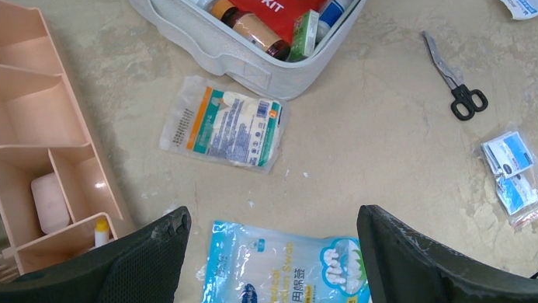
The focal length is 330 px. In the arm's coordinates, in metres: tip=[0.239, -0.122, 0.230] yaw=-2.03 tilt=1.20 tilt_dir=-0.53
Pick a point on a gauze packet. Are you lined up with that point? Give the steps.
Gauze packet: pixel (223, 123)
Spot straight below the gripper: (249, 253)
Error right in the picture ≈ -0.037 m
Error up in the picture ≈ 0.141 m
Picture right, in the arm's axes = (cos(yaw), sin(yaw)) = (cos(-2.03), sin(-2.03)) = (-0.443, -0.896)
Picture up, in the arm's axes = (-sin(yaw), cos(yaw)) = (0.896, -0.443)
Move = error right × picture right + error up × picture up = -0.037 × (-0.443, -0.896) + 0.141 × (0.896, -0.443) = (0.143, -0.029) m
New position = tip + move = (0.239, -0.122) + (0.143, -0.029) = (0.382, -0.151) m
Length of the move = √(0.143² + (-0.029)²) = 0.146 m
Lined up (within 0.02 m)? 0.146 ≥ 0.02, so no
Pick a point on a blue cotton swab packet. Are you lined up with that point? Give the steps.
Blue cotton swab packet: pixel (286, 278)
Spot straight below the gripper: (249, 253)
Error right in the picture ≈ 0.037 m
Error up in the picture ≈ -0.024 m
Picture right, in the arm's axes = (cos(yaw), sin(yaw)) = (cos(-2.03), sin(-2.03)) = (-0.443, -0.896)
Picture up, in the arm's axes = (-sin(yaw), cos(yaw)) = (0.896, -0.443)
Move = error right × picture right + error up × picture up = 0.037 × (-0.443, -0.896) + (-0.024) × (0.896, -0.443) = (-0.038, -0.023) m
New position = tip + move = (0.239, -0.122) + (-0.038, -0.023) = (0.201, -0.145) m
Length of the move = √((-0.038)² + (-0.023)²) = 0.044 m
Lined up (within 0.02 m)? 0.044 ≥ 0.02, so no
